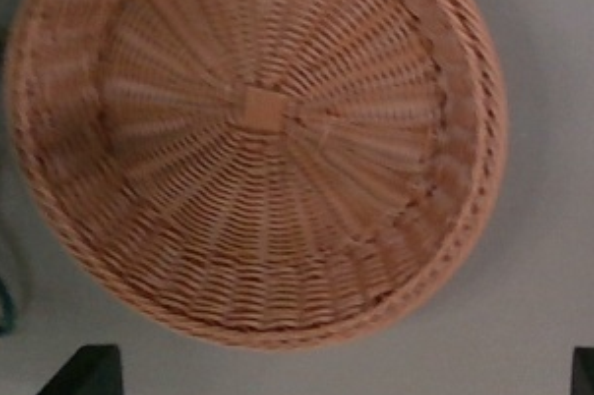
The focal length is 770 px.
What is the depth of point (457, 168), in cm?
46.0
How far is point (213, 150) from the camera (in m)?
0.487
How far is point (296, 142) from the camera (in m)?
0.484
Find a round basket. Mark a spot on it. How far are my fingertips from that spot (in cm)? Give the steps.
Where the fingertips would meet: at (354, 356), depth ≈ 16.3 cm
Round basket: at (258, 91), depth ≈ 47.5 cm
Forward = object depth − fingertip depth = 47.5 − 16.3 = 31.2 cm
Right of the fingertips ≈ -8.2 cm
Down from the fingertips ≈ -6.6 cm
Total distance = √(forward² + right² + down²) = √(31.2² + (-8.2)² + (-6.6)²) = 32.9 cm
